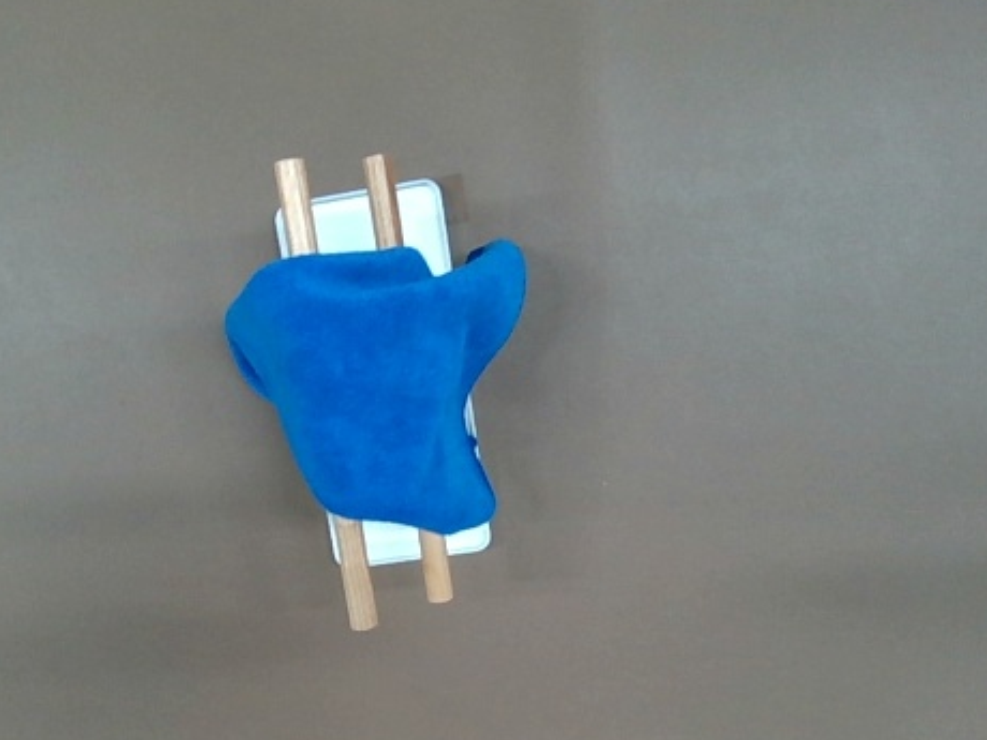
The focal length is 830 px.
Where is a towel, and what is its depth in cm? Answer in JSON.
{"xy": [374, 402], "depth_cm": 41.3}
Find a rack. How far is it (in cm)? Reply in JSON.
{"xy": [361, 595], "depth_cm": 43.9}
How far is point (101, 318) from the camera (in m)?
0.55
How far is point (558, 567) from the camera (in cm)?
56.0
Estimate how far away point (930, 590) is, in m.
0.55
